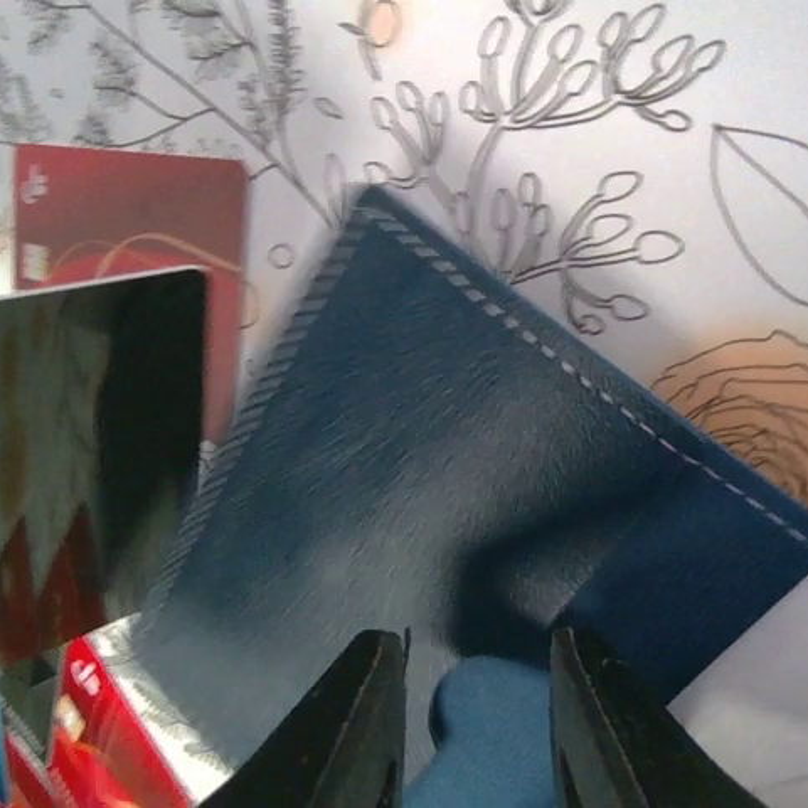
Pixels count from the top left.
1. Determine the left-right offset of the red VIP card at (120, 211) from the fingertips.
7.9 cm to the left
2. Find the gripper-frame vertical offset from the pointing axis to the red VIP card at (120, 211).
4.4 cm up
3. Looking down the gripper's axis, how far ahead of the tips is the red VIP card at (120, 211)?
around 8.3 cm
